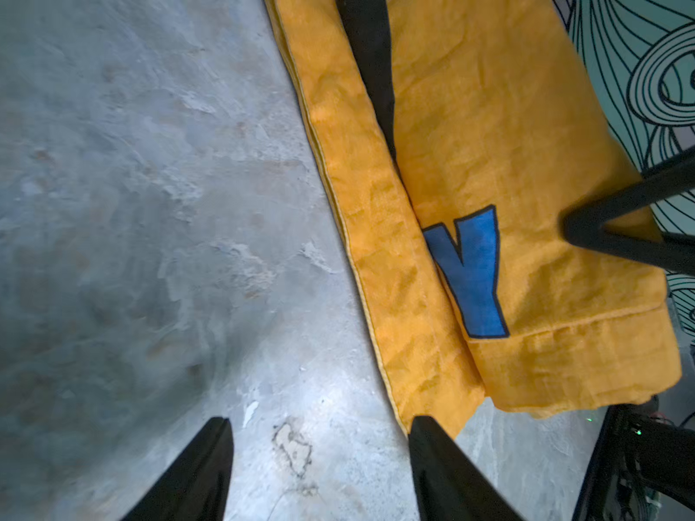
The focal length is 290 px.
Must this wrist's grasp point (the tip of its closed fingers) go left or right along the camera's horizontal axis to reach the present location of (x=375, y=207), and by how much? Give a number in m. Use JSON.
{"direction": "right", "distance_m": 0.026}

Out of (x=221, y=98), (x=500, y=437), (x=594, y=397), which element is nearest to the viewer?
(x=221, y=98)

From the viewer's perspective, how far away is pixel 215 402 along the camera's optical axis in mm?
131

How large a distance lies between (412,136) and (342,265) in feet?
0.30

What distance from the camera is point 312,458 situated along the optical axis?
15.2 centimetres

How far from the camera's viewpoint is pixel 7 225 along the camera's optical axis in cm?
10.0

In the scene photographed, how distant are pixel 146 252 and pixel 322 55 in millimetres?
148

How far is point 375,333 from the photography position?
176 mm

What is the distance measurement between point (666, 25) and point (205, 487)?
2.172 feet

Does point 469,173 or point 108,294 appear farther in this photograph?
point 469,173

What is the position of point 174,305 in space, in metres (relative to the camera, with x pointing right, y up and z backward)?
(-0.080, -0.019, -0.128)

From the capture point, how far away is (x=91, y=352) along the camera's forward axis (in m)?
0.11

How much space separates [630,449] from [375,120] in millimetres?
417

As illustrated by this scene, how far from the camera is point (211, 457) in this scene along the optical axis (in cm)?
7.5

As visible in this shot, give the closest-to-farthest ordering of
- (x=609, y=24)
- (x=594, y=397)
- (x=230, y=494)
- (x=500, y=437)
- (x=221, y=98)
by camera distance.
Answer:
(x=230, y=494), (x=221, y=98), (x=594, y=397), (x=500, y=437), (x=609, y=24)

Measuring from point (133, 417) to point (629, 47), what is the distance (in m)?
0.68

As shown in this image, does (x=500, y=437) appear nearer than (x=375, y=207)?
No

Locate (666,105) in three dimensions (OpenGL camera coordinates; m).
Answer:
(0.446, 0.204, -0.454)

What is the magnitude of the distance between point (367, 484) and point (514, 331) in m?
0.12

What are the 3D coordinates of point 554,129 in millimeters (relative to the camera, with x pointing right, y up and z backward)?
(109, 66, -166)

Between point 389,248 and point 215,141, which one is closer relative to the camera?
point 215,141

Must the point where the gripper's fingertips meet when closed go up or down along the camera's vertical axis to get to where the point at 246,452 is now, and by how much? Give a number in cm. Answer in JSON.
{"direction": "down", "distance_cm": 3.5}

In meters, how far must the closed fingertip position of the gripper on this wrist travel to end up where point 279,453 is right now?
0.07

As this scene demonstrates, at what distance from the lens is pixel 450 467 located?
0.07m

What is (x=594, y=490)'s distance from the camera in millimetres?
307

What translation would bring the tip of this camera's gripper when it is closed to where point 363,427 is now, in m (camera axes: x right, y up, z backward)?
(0.017, -0.040, -0.077)

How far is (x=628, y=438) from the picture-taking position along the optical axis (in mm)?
340
